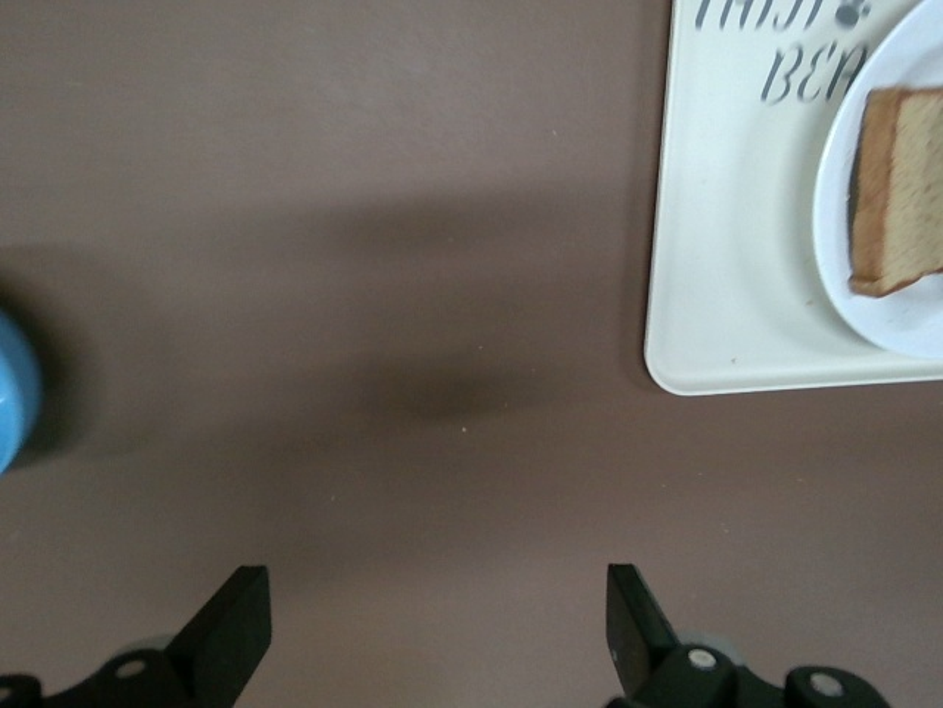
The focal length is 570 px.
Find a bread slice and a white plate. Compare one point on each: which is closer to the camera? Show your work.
Bread slice: pixel (899, 173), depth ≈ 31.8 cm
White plate: pixel (902, 323), depth ≈ 37.2 cm
Compare the depths: 31.8 < 37.2
Closer: bread slice
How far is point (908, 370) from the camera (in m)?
0.40
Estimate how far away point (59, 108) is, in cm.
29.5
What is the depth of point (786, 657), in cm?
47.8
